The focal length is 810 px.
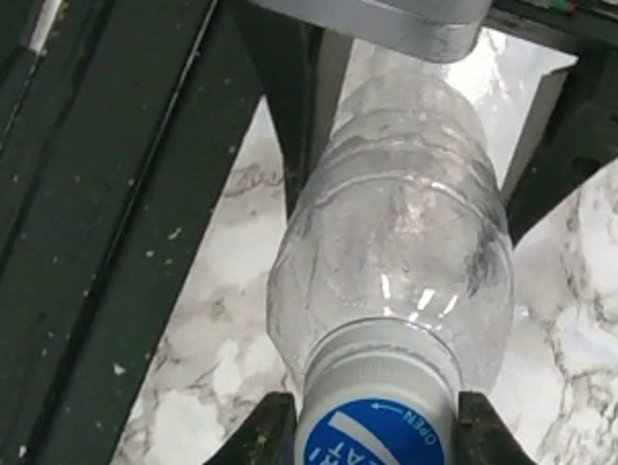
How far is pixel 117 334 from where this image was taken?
15.84 inches

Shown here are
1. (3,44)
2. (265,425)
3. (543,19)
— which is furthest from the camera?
(3,44)

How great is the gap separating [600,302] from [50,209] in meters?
0.280

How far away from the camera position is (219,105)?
0.406 meters

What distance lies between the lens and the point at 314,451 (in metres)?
0.133

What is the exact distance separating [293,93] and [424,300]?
2.98 inches

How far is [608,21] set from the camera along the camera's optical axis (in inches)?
6.52

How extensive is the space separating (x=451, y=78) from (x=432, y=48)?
0.957ft

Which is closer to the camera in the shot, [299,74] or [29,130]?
[299,74]

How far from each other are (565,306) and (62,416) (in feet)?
0.851

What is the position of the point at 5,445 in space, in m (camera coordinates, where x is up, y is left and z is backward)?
(-0.102, 0.144, -0.394)

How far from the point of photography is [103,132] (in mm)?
400

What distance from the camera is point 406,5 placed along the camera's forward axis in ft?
0.403

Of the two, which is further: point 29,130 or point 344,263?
point 29,130

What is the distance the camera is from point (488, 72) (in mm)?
412

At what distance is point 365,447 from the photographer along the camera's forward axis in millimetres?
132

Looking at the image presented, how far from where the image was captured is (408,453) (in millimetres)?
132

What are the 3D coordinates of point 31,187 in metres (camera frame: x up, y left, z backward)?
(0.020, 0.128, -0.397)

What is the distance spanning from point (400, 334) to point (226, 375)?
0.860 feet

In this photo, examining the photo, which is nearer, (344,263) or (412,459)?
(412,459)

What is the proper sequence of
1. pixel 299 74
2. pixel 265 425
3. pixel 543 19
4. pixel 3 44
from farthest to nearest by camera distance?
pixel 3 44 → pixel 299 74 → pixel 543 19 → pixel 265 425

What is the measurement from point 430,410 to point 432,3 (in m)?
0.064

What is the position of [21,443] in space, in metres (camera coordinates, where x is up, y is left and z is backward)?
(-0.101, 0.136, -0.395)
